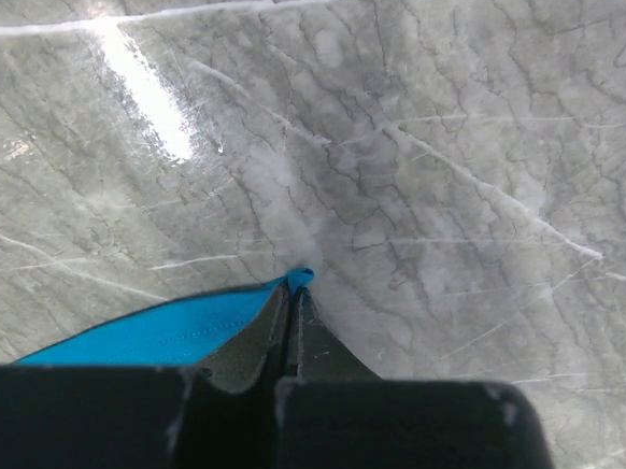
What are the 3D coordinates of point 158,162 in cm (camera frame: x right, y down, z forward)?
(-4.8, -2.2, 13.2)

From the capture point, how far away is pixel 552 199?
13.9cm

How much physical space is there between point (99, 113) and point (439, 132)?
10.2cm

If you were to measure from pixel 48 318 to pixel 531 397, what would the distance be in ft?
0.65

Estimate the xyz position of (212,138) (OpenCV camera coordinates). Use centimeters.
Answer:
(-3.1, -2.9, 12.9)

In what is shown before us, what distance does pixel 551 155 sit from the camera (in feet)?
0.43

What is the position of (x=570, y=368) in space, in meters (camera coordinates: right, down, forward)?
(0.106, 0.055, 0.170)

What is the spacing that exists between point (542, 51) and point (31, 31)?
0.468 ft

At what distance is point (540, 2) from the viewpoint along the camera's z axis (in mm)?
114

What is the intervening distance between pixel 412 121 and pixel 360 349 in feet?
0.29

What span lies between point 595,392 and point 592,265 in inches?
2.58

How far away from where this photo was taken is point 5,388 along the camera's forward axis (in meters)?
0.03

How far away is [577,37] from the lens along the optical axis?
0.12 meters

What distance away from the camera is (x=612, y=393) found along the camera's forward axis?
0.579 ft

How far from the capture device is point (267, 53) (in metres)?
0.12

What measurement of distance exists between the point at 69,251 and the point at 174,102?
0.216 feet

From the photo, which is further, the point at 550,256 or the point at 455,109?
the point at 550,256

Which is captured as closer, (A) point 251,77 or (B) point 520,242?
(A) point 251,77

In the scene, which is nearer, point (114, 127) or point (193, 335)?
point (114, 127)

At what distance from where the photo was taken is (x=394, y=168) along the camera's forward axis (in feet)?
0.44

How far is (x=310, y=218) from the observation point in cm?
14.1
